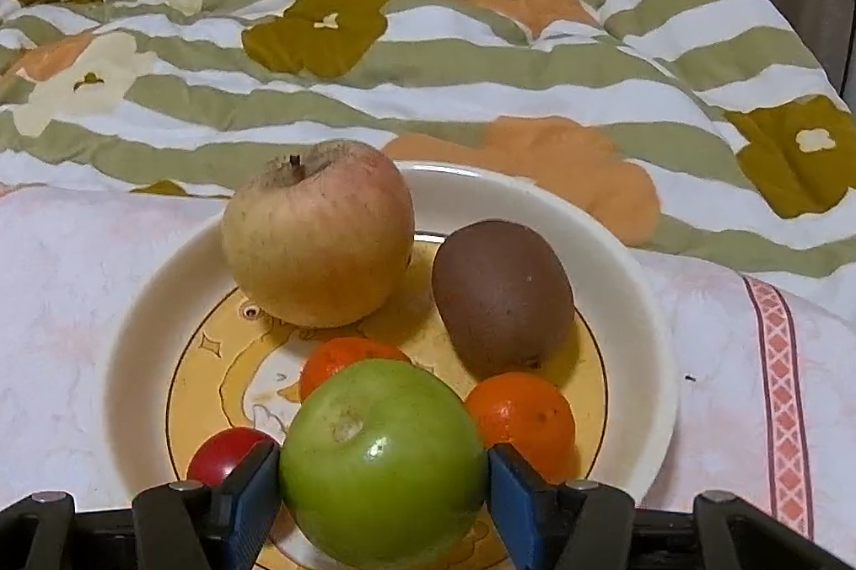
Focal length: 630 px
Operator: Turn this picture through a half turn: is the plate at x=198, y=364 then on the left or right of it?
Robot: right
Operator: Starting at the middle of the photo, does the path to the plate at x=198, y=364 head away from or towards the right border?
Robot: away from
